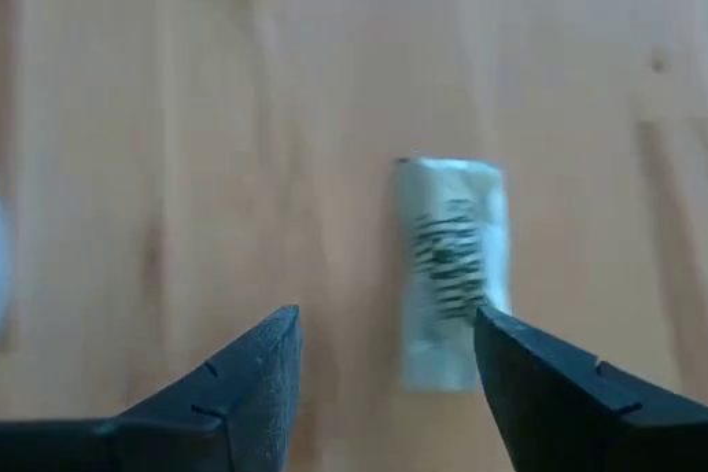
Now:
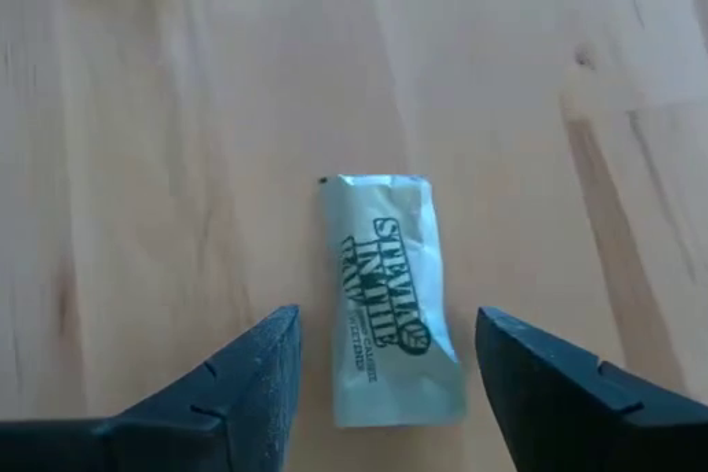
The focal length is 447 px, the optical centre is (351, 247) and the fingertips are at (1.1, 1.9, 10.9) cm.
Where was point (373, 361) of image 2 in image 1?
[439, 331]
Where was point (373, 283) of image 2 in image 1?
[445, 259]
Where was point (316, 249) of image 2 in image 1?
[390, 222]
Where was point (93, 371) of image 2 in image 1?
[177, 319]
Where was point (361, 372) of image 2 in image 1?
[427, 340]
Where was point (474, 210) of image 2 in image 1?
[542, 199]
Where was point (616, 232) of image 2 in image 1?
[674, 230]
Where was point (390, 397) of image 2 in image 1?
[451, 365]
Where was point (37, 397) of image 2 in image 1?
[125, 339]
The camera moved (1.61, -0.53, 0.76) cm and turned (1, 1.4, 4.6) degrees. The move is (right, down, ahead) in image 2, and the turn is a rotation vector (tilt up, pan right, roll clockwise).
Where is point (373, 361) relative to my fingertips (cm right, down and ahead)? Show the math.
Match in image 1: (439, 331)
Lens distortion: small
Corrected for the turn = (439, 331) rotated by (-1, -1.4, -4.6) degrees = (435, 332)
Disparity in x = 435 - 373 = 62 px
Pixels from centre = 435 - 351 = 84 px
Depth = (focal length × move right - pixels from centre × move ahead) / disparity = (447 × 1.61 - 84 × 0.76) / 62 = (719.67 - 63.84) / 62 = 655.83 / 62 = 10.6 cm
Right of the camera = (x - centre x) × depth / focal length = (373 - 351) × 10.6 / 447 = 0.5 cm
Down from the camera = (y - centre y) × depth / focal length = (361 - 247) × 10.6 / 447 = 2.7 cm
From the fingertips = (right, down, depth) - fingertips = (0.5, 2.7, 10.6) - (1.1, 1.9, 10.9) = (-0.6, 0.8, -0.3) cm
Between the fingers? yes
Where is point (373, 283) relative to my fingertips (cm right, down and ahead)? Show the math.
Match in image 1: (445, 259)
Lens distortion: small
Corrected for the turn = (445, 259) rotated by (-1, -1.4, -4.6) degrees = (435, 260)
Disparity in x = 435 - 373 = 62 px
Pixels from centre = 435 - 351 = 84 px
Depth = (focal length × move right - pixels from centre × move ahead) / disparity = (447 × 1.61 - 84 × 0.76) / 62 = (719.67 - 63.84) / 62 = 655.83 / 62 = 10.6 cm
Right of the camera = (x - centre x) × depth / focal length = (373 - 351) × 10.6 / 447 = 0.5 cm
Down from the camera = (y - centre y) × depth / focal length = (283 - 247) × 10.6 / 447 = 0.9 cm
From the fingertips = (right, down, depth) - fingertips = (0.5, 0.9, 10.6) - (1.1, 1.9, 10.9) = (-0.6, -1.0, -0.3) cm
Between the fingers? maybe
